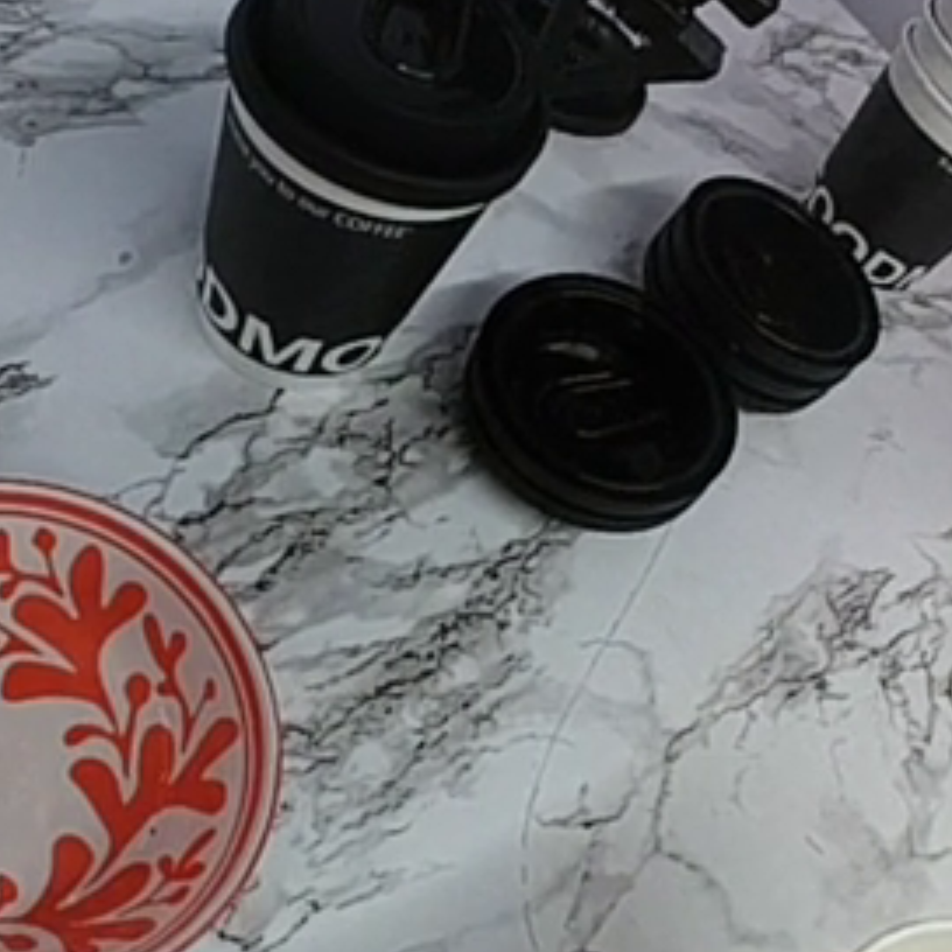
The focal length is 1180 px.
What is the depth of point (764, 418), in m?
0.44
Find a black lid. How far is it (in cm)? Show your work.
Pixel: (600, 411)
Edges: (496, 305), (694, 503)
Apparent size = sqrt((694 - 496)^2 + (503 - 305)^2) = 280 px
True size ≈ 8.9 cm
Depth = focal length * true size / apparent size = 1180 * 8.9 / 280 = 37.5 cm
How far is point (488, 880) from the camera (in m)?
0.30
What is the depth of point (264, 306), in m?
0.34
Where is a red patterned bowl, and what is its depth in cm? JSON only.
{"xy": [8, 708], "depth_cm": 26.8}
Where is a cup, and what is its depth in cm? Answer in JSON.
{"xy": [379, 117], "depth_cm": 27.6}
